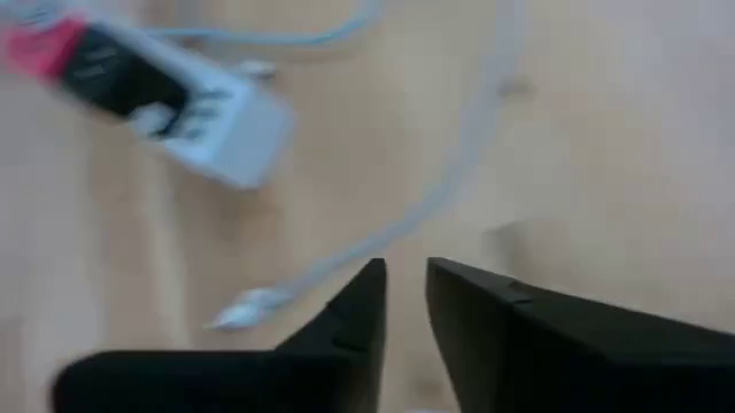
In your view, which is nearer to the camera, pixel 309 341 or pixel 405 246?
pixel 309 341

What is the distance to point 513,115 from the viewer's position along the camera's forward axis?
0.564 feet

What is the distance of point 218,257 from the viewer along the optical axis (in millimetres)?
200

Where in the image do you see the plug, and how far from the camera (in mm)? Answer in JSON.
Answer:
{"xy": [244, 308], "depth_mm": 192}

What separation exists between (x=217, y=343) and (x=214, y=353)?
177mm

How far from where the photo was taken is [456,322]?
8.0 cm

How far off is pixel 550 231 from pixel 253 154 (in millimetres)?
149

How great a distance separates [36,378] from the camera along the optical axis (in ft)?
0.718

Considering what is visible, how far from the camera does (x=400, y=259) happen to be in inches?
6.89

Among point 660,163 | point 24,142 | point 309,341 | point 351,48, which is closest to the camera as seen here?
point 309,341

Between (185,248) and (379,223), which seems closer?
(379,223)

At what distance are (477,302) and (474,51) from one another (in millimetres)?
147

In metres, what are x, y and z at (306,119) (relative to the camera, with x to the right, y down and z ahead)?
(-0.033, -0.048, 0.200)

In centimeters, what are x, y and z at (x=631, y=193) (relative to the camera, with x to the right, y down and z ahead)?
(11.0, -0.6, 15.4)

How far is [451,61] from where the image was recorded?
18.4 cm

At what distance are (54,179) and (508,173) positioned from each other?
28.1cm

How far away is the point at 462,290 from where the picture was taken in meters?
0.081

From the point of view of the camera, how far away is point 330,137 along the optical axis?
0.639 feet
